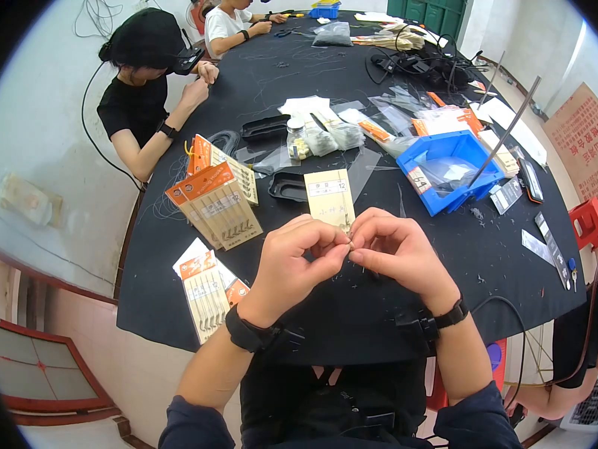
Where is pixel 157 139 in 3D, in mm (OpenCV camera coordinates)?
(-347, -212, 458)

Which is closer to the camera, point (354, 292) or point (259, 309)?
point (259, 309)

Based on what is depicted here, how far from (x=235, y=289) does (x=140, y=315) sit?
203 mm

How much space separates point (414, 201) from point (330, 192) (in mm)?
156

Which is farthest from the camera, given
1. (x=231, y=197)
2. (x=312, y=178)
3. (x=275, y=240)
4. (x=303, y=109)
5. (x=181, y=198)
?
(x=303, y=109)

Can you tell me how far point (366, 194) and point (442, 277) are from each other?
0.21 meters

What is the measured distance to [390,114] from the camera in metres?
0.47

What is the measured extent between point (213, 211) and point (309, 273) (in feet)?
0.57

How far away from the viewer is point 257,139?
1.534 feet

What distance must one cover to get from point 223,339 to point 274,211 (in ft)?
0.73

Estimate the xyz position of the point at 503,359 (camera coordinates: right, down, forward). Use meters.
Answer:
(0.671, 0.433, 0.424)

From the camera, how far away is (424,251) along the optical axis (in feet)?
0.74

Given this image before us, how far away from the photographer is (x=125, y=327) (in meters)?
0.32

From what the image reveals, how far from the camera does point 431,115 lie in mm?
464

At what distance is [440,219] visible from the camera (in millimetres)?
350

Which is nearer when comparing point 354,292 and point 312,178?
point 354,292

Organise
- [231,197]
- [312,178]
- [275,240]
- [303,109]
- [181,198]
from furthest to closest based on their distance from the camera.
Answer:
[303,109]
[312,178]
[231,197]
[181,198]
[275,240]

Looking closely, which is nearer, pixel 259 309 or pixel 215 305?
pixel 259 309

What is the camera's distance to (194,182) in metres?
0.27

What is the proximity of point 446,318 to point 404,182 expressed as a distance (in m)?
0.26

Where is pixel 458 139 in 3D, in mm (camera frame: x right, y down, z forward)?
(310, -174, 351)

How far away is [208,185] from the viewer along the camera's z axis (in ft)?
0.94

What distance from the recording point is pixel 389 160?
41.5 centimetres
